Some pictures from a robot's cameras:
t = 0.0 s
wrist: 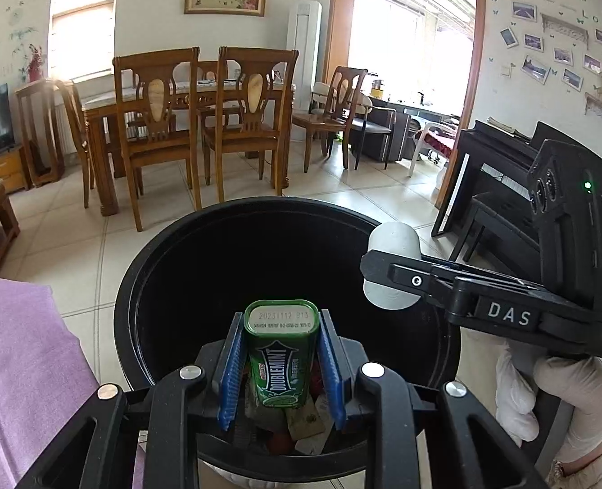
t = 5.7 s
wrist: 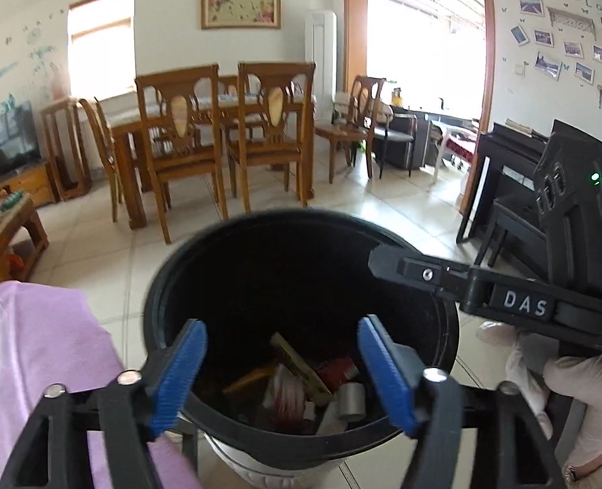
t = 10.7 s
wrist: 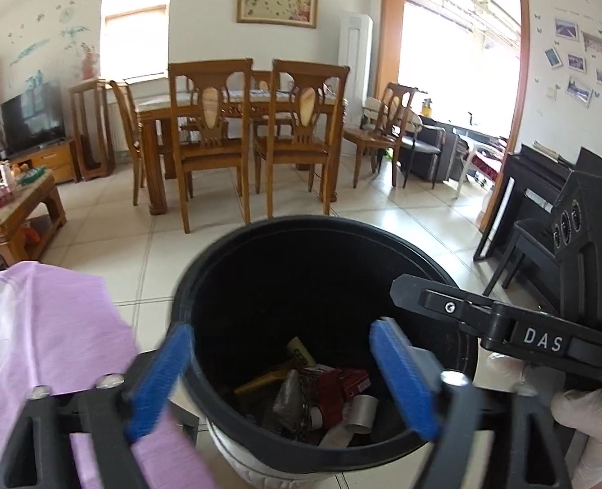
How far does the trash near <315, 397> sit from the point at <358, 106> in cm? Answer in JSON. {"answer_cm": 332}
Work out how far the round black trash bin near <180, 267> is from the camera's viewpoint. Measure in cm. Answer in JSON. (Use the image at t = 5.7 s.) {"answer_cm": 25}
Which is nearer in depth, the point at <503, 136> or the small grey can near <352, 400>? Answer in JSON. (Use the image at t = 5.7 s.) {"answer": "small grey can near <352, 400>"}
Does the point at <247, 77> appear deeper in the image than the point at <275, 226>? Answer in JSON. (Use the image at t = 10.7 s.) {"answer": true}
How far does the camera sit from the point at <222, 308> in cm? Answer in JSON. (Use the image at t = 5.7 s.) {"answer_cm": 33}
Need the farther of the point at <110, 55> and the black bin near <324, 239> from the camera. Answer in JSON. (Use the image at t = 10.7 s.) {"answer": "point at <110, 55>"}
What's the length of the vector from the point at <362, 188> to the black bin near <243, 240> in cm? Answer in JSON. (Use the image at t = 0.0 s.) {"answer_cm": 217}
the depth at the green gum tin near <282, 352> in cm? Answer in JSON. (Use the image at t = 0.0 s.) {"answer_cm": 11}
